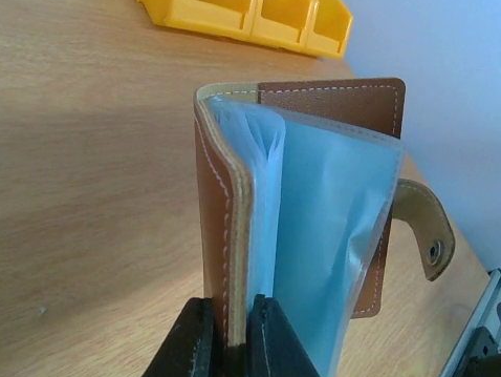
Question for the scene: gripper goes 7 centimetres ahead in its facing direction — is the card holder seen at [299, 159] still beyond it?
nope
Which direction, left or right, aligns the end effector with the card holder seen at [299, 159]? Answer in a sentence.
The side of the gripper that the card holder seen at [299, 159] is on is the right.
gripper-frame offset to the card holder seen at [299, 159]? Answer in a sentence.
It's 2.0 centimetres right, 2.3 centimetres up and 4.2 centimetres forward in the gripper's frame.
